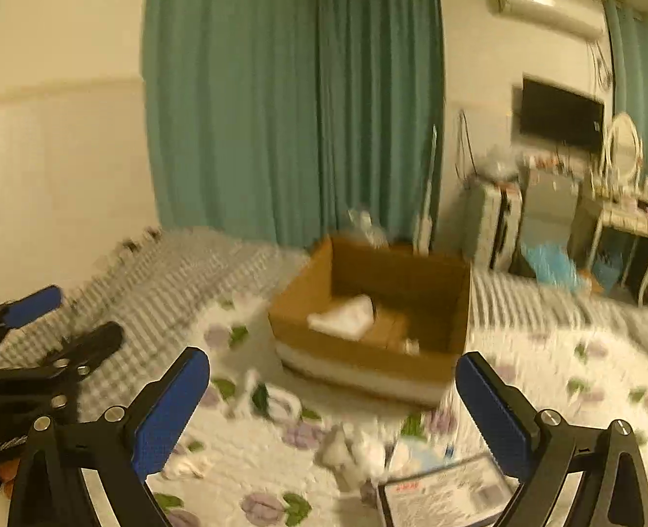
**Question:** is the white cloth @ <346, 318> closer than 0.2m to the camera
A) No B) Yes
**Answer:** A) No

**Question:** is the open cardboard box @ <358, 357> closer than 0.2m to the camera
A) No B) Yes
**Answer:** A) No

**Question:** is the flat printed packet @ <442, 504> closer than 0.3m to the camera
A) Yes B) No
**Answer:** A) Yes

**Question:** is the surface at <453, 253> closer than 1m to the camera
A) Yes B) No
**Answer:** B) No

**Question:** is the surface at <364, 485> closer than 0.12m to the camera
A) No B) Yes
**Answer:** A) No

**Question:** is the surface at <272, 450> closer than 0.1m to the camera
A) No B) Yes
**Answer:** A) No

